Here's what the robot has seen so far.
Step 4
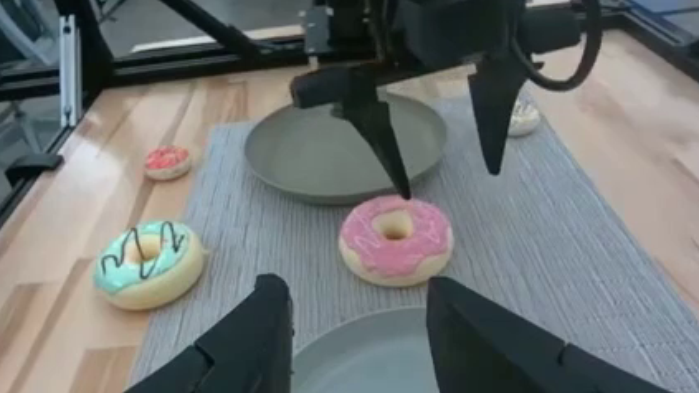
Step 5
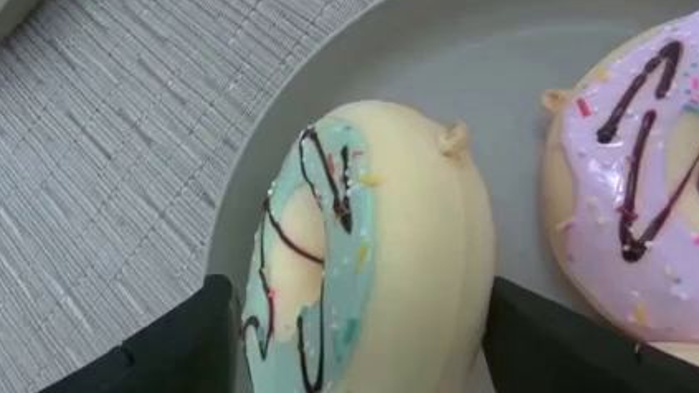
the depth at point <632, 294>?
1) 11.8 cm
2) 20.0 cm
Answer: 1) 11.8 cm
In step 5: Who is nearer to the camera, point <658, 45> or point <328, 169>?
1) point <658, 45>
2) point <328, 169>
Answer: 2) point <328, 169>
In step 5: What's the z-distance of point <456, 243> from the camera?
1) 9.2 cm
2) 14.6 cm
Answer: 1) 9.2 cm
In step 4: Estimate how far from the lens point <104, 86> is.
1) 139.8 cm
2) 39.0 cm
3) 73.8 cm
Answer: 3) 73.8 cm
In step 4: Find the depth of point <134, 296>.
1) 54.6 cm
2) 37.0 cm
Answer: 2) 37.0 cm
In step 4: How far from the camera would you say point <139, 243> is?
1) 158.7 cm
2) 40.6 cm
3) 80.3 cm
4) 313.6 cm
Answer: 2) 40.6 cm
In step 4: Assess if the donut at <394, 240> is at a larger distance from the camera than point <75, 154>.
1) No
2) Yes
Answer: 1) No
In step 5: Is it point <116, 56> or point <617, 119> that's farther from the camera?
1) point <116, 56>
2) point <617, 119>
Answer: 1) point <116, 56>
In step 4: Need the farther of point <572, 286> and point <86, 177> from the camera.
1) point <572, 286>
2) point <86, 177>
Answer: 2) point <86, 177>
